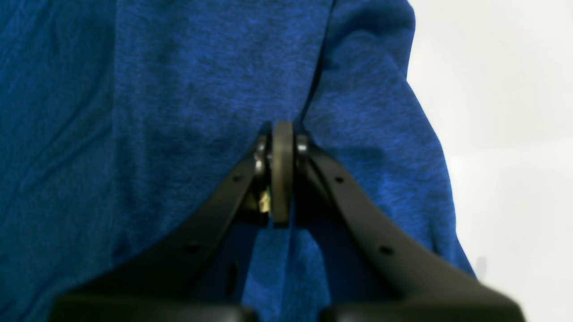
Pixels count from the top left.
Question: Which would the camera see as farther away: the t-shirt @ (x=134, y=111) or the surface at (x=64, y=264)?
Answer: surface at (x=64, y=264)

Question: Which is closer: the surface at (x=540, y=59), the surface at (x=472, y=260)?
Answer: surface at (x=540, y=59)

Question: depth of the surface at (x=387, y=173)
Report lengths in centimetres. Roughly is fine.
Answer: 12

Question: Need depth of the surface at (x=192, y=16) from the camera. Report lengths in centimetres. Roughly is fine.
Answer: 13

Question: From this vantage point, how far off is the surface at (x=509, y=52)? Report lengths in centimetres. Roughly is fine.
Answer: 12

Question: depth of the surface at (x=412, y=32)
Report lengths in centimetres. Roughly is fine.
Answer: 12

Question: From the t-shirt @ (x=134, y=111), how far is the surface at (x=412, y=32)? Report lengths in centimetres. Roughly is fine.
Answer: 15

